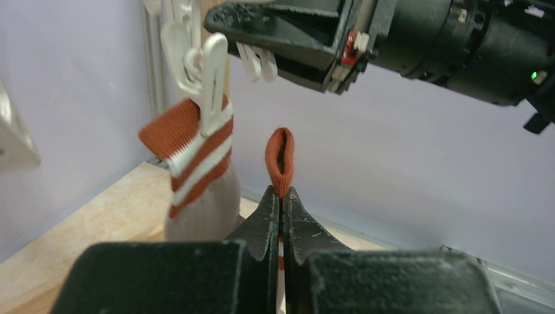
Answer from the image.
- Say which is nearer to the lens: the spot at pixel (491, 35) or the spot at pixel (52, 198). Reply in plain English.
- The spot at pixel (491, 35), by the look of it.
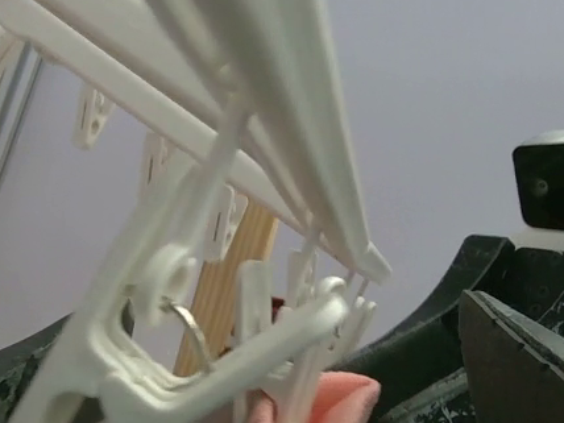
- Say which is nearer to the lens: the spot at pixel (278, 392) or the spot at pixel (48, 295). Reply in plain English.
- The spot at pixel (278, 392), by the look of it.
